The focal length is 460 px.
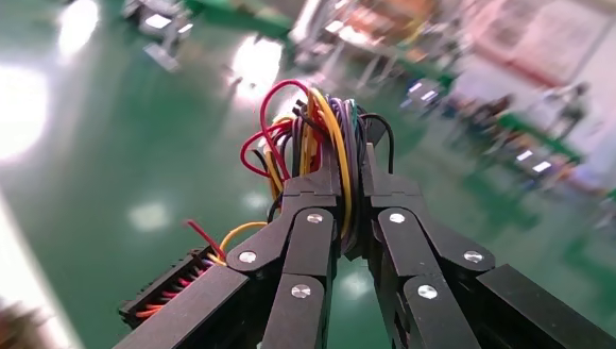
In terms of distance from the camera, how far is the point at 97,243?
1.71m

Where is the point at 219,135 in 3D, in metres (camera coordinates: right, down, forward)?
(-0.542, -0.240, 2.844)

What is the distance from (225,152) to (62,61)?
46.79 inches

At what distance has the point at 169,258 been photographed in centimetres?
180.1

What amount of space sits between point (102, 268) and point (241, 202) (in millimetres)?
829

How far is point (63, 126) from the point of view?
2.24m

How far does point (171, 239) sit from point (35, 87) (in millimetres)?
1248

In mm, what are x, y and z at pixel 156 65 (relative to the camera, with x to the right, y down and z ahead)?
(-1113, -804, 3394)

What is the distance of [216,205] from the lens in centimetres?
221.8

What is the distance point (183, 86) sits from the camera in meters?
3.25

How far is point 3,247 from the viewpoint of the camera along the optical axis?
30.42 inches

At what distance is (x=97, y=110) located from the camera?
2484 mm

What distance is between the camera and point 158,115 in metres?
2.73

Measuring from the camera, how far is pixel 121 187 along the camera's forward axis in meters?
2.03

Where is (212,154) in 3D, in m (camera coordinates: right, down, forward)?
(-0.531, -0.112, 2.608)

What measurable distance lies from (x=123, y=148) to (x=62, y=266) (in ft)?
2.81
